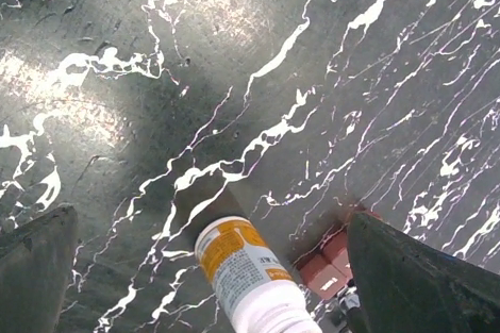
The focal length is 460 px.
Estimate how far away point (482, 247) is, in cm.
51.9
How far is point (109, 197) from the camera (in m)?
0.30
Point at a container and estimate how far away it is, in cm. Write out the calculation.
Position in the image: (254, 287)
Endpoints: (225, 312), (289, 276)
Size in the image = sqrt((289 - 225)^2 + (312 - 276)^2) = 73 px
Actual size ≈ 4.7 cm
Depth = focal length * actual size / size in the image = 460 * 4.7 / 73 = 29.6 cm
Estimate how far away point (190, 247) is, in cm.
34.8
